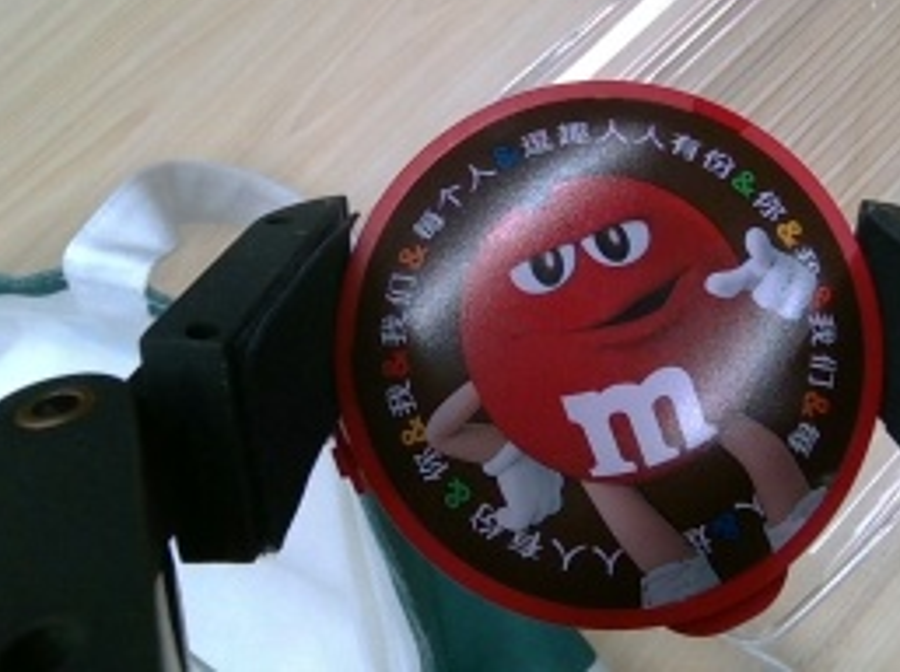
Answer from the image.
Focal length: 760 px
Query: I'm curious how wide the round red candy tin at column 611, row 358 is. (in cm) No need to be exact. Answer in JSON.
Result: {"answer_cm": 6}
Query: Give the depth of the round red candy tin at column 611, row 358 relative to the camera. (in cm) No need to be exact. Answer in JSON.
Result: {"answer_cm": 8}
